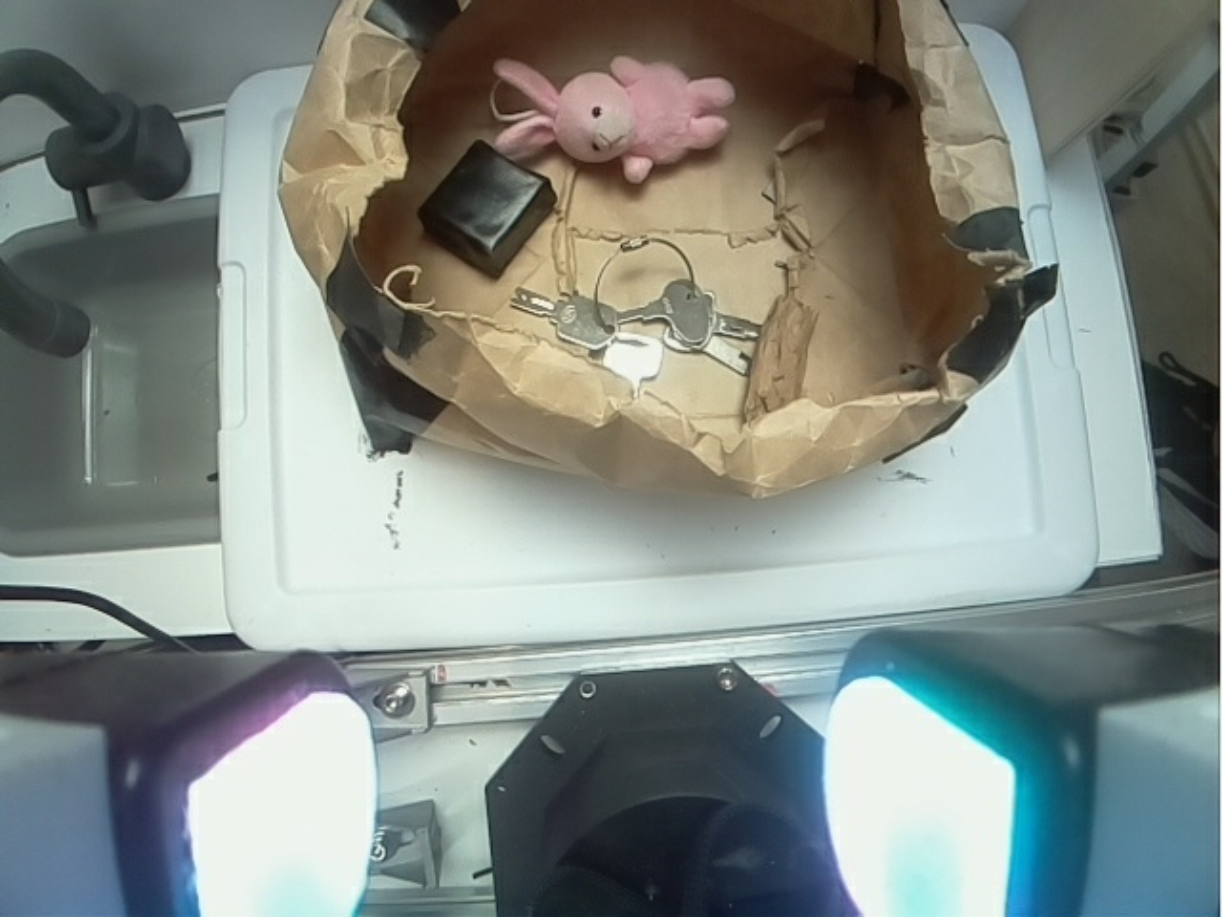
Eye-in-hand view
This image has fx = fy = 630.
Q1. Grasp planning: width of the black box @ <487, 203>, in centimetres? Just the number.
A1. 4.6

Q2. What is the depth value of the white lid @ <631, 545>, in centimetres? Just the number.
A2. 28.4

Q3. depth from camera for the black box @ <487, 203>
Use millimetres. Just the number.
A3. 276

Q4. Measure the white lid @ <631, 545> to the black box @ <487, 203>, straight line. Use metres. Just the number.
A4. 0.165

